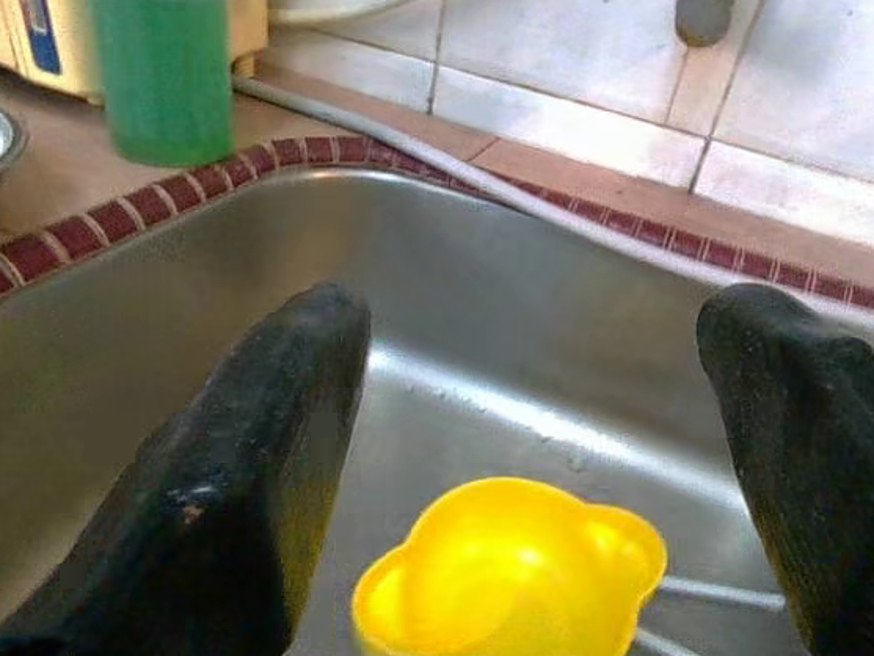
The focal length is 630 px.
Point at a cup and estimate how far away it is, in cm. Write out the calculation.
Location: (510, 587)
Edge pixels: (366, 570), (666, 570)
Span in pixels = 666 − 366 = 300 px
Physical span ≈ 13.4 cm
Depth = focal length × physical span / span in pixels = 630 × 13.4 / 300 = 28.1 cm
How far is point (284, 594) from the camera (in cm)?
6.6
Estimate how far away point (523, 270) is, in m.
0.372
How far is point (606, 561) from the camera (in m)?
0.308
